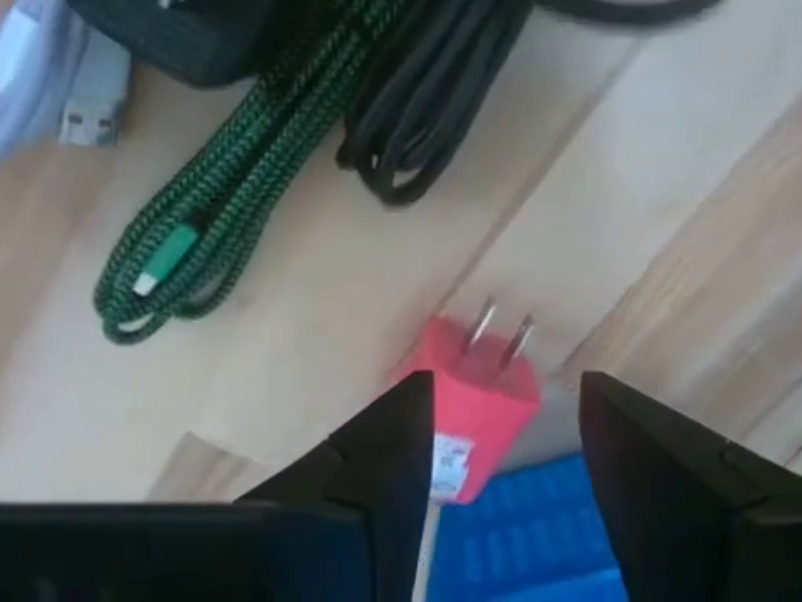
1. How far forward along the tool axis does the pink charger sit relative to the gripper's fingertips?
3.6cm
